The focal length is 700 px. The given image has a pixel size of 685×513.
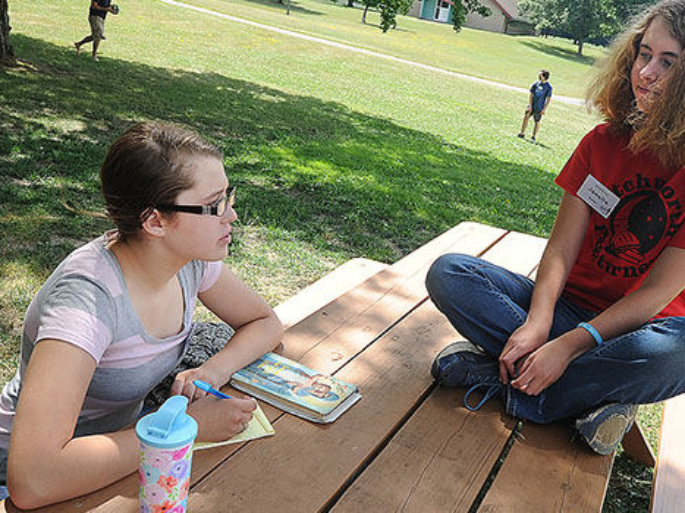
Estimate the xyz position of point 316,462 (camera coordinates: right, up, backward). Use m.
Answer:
(-0.06, -0.50, -1.70)

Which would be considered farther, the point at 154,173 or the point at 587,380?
the point at 587,380

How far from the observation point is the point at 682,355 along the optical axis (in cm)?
206

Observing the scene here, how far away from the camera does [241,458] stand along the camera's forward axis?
1676 millimetres

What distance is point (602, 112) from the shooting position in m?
2.70

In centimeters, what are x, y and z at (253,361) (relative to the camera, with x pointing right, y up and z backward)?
(-27, -32, -214)

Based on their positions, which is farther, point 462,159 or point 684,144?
point 462,159

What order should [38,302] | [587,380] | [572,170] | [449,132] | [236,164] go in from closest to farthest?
[38,302] → [587,380] → [572,170] → [236,164] → [449,132]

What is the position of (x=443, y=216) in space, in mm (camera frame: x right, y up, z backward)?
(967, 385, -6675)

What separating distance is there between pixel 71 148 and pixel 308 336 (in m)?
4.79

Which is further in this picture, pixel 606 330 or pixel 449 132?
pixel 449 132

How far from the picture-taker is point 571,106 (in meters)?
24.9

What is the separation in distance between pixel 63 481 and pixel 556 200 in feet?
26.4

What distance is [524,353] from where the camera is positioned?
2.24 meters

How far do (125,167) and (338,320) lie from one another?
1.08 meters

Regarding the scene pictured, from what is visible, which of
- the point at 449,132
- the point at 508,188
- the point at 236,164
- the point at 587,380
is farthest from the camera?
the point at 449,132

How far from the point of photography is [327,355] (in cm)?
232

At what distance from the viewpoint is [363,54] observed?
25286 mm

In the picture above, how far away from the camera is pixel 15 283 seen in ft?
12.5

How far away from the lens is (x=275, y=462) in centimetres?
168

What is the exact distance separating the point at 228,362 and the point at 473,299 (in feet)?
2.84

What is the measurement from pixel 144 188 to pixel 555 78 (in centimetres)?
3564

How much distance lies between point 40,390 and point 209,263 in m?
0.74
